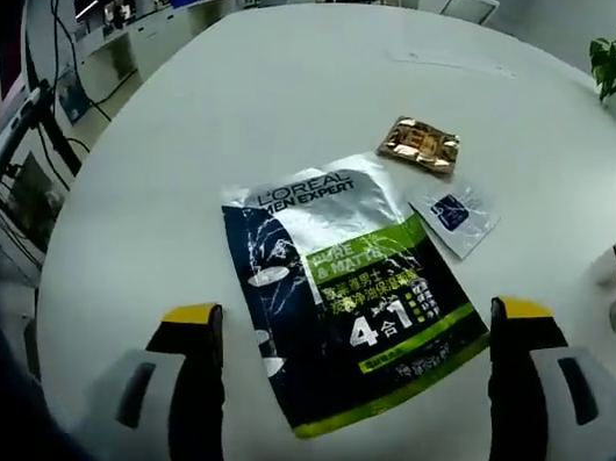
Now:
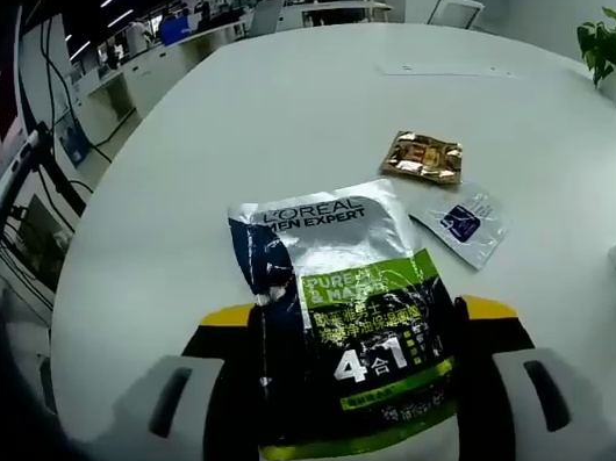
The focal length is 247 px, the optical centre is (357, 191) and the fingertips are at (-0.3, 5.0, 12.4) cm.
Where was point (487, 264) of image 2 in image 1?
[471, 254]
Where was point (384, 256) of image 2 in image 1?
[377, 224]
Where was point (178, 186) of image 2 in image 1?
[175, 154]
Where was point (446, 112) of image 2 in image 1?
[449, 103]
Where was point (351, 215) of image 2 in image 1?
[341, 187]
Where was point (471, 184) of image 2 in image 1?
[464, 177]
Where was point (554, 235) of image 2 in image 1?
[540, 237]
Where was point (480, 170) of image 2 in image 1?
[476, 165]
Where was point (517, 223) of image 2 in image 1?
[504, 221]
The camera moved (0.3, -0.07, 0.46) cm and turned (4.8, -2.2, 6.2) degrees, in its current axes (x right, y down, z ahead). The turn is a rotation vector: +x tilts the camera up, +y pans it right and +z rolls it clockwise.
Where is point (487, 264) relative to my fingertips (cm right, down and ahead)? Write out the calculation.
In image 1: (471, 254)
Lens distortion: too large to triangulate
Depth ~ 13.4 cm
Right of the camera ~ 8.2 cm
Down from the camera ~ 4.6 cm
From the fingertips = (right, down, depth) - fingertips = (8.2, 4.6, 13.4) - (-0.3, 5.0, 12.4) = (8.5, -0.4, 1.0) cm
Would the fingertips close on that exact spot? no
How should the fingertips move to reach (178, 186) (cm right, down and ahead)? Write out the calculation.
In image 1: (175, 154)
Lens distortion: too large to triangulate
Depth ~ 18.9 cm
Right of the camera ~ -17.0 cm
Down from the camera ~ -0.5 cm
From the fingertips = (right, down, depth) - fingertips = (-17.0, -0.5, 18.9) - (-0.3, 5.0, 12.4) = (-16.7, -5.5, 6.5) cm
Would the fingertips close on that exact spot? no
